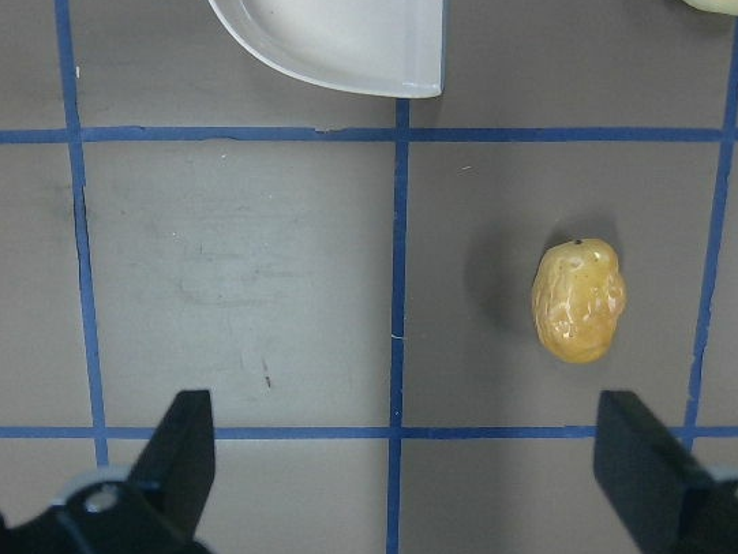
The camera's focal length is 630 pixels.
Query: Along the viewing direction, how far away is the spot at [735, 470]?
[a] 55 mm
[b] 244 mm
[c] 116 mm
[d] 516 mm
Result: [d] 516 mm
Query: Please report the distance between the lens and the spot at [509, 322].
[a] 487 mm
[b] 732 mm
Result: [a] 487 mm
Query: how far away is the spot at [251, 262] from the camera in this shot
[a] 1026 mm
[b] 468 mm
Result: [b] 468 mm
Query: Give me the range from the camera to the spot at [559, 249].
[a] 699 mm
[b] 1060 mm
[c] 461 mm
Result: [c] 461 mm
